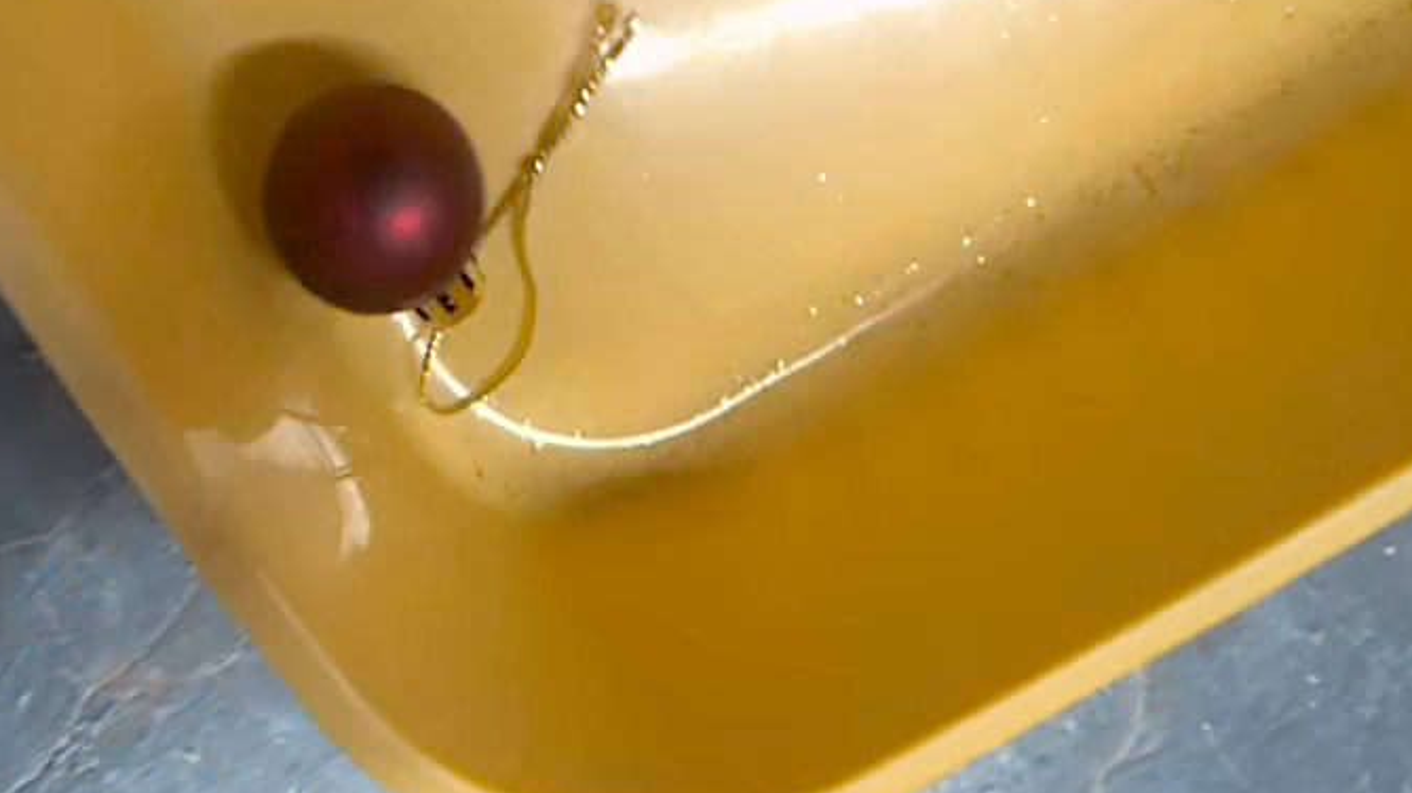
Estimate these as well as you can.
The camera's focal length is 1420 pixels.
(1) The tiny dark red bauble is how far from the camera?
Solution: 6.8in
(2) how wide the tiny dark red bauble is?
Solution: 1.1in
